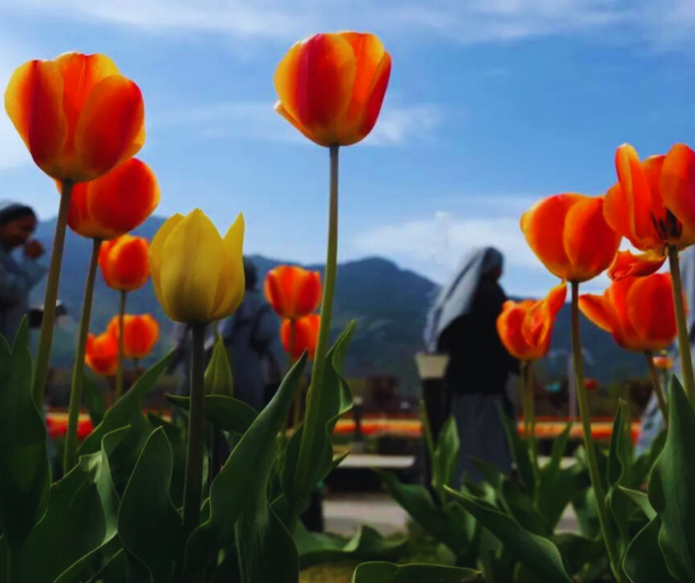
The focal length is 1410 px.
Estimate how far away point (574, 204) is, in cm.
97.6
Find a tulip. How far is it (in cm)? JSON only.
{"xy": [195, 301], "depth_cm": 72.6}
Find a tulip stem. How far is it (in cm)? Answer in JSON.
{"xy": [319, 355], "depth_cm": 83.6}
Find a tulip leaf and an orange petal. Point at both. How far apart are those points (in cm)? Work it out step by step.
Tulip leaf: at (245, 485), depth ≈ 75.0 cm
Orange petal: at (39, 112), depth ≈ 82.2 cm
Gap across the image ≈ 24.3 cm
Depth gap = 82.2 − 75.0 = 7.2 cm
Total distance = √(gap across the image² + depth gap²) = √(24.3² + 7.2²) = 25.3 cm
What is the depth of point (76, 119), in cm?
83.1
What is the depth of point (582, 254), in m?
0.965
